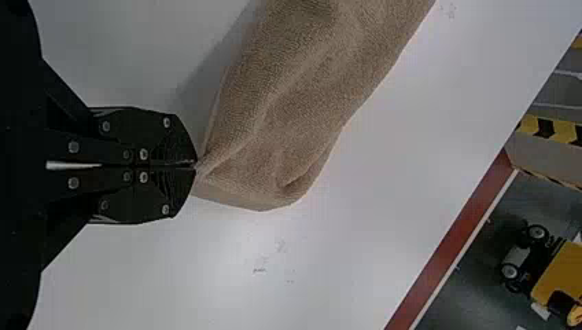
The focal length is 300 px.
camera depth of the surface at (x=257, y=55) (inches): 8.4
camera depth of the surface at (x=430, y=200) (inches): 17.3
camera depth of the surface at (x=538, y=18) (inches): 16.9
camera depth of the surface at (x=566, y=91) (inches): 72.0
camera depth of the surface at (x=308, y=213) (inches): 12.5
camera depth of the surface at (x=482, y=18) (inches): 14.2
